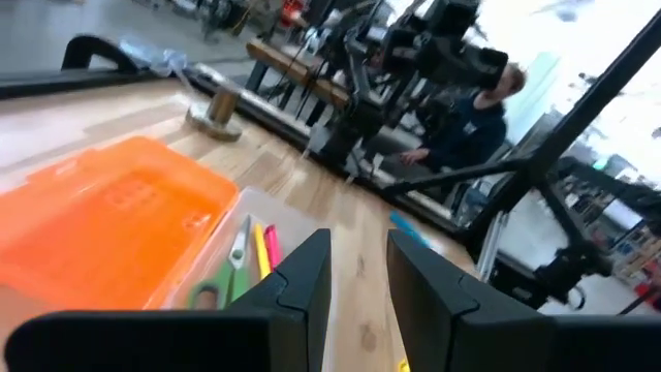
from the fingertips, is the yellow marker near (262,254) under 600mm away
Answer:
Yes
